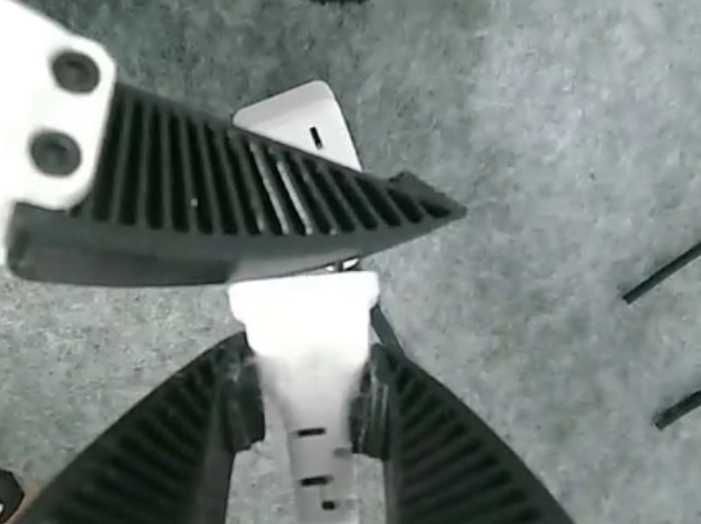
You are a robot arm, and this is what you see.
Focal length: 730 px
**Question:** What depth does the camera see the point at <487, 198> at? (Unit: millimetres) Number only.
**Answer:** 241

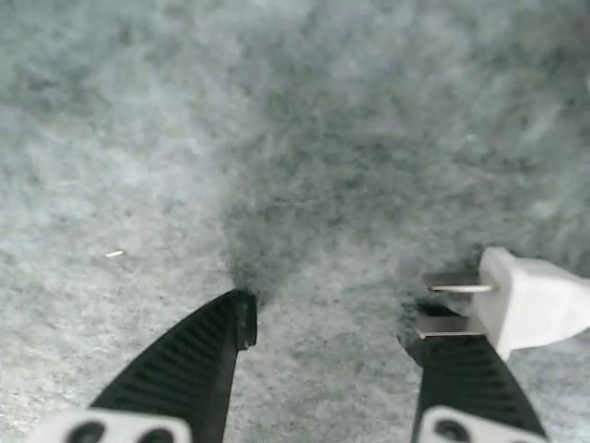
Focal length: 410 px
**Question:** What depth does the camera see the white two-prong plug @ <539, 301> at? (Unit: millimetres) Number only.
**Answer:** 99

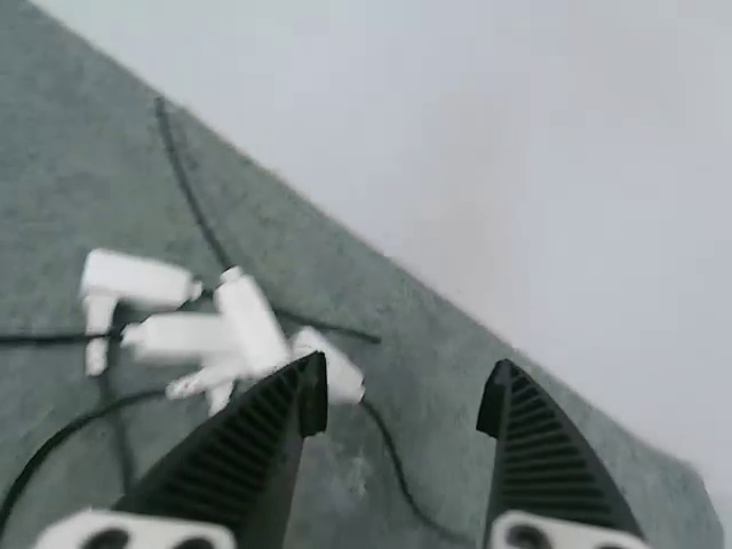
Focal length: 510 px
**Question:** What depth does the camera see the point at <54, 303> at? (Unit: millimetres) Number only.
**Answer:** 264

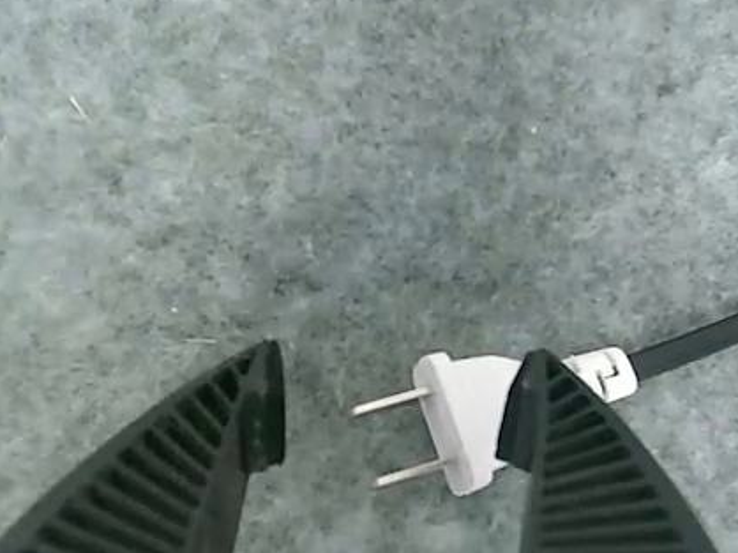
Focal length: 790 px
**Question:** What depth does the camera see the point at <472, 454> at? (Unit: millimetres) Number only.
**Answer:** 141

